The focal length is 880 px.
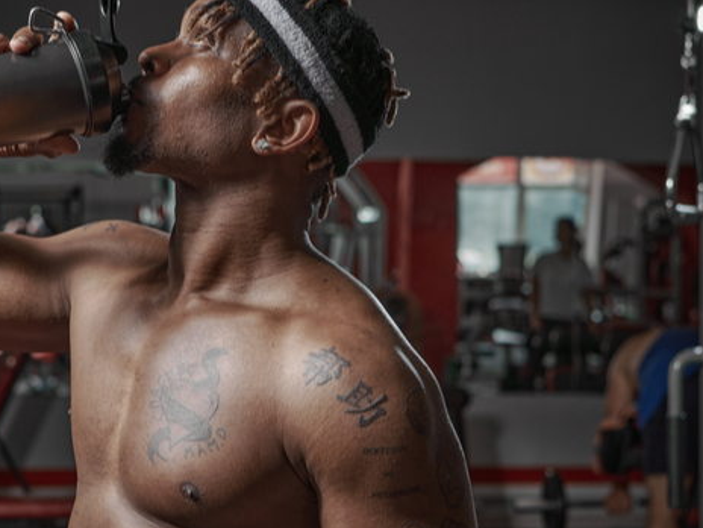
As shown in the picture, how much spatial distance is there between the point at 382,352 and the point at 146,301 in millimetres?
306

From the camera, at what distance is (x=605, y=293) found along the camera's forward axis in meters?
5.69

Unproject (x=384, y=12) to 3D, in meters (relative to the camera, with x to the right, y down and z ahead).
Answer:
(0.15, -1.17, 4.15)

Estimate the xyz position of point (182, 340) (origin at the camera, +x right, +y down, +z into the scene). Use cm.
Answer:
(-18, 8, 95)

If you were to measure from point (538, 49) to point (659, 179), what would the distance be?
8.31ft

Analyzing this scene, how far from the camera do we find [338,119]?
3.11 ft

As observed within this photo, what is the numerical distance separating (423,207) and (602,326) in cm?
132

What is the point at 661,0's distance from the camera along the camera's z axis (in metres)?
4.55

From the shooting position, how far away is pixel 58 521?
3938mm

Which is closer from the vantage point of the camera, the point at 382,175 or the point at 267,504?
the point at 267,504

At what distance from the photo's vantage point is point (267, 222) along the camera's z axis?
3.19 feet

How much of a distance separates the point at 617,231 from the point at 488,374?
1795mm

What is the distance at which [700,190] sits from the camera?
2097 mm

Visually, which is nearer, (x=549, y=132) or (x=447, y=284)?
(x=549, y=132)

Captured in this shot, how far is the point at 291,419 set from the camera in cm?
85

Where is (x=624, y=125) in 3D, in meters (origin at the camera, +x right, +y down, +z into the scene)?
(1.39, -0.71, 4.67)

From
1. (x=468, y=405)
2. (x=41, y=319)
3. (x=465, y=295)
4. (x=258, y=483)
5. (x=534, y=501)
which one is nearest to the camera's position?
(x=258, y=483)

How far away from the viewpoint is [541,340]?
18.2 ft

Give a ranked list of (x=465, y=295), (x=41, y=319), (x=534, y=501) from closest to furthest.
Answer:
(x=41, y=319), (x=534, y=501), (x=465, y=295)

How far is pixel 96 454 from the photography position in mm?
976

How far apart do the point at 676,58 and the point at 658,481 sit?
90.9 inches

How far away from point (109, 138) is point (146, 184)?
4698 millimetres
